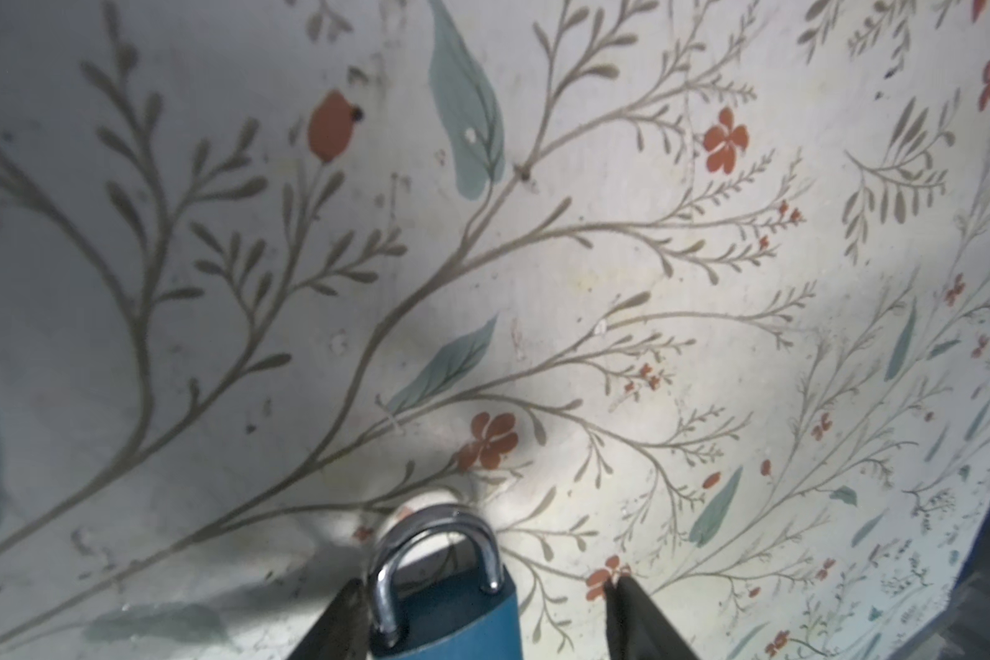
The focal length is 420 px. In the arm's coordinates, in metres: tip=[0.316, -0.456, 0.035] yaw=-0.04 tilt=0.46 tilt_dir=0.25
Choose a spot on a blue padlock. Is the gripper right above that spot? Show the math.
Blue padlock: at (446, 649)
Where the gripper would land: (455, 552)
Error right in the image ≈ -0.009 m
Error up in the image ≈ -0.010 m
Image right, in the arm's axes = (cos(yaw), sin(yaw)) = (cos(-0.04), sin(-0.04)) = (0.999, -0.040)
Image up, in the arm's axes = (-sin(yaw), cos(yaw)) = (0.040, 0.999)
Move = error right × image right + error up × image up = -0.009 × (0.999, -0.040) + (-0.010) × (0.040, 0.999) = (-0.009, -0.010) m
New position = tip + move = (0.316, -0.456) + (-0.009, -0.010) = (0.307, -0.466) m
Distance to move = √((-0.009)² + (-0.010)²) = 0.013 m
Lined up (within 0.02 m)? 0.013 < 0.02, so yes
